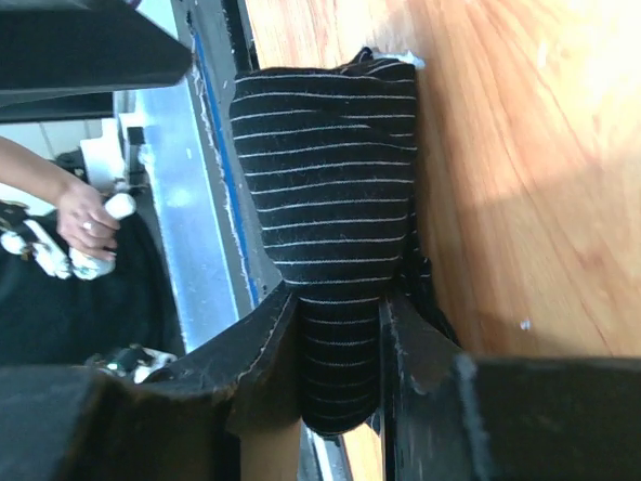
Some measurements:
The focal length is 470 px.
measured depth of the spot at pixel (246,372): 8 centimetres
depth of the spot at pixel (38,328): 93 centimetres
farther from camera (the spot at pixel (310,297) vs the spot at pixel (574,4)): the spot at pixel (310,297)
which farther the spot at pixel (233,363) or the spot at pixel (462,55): the spot at pixel (462,55)
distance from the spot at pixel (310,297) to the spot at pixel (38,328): 98 centimetres
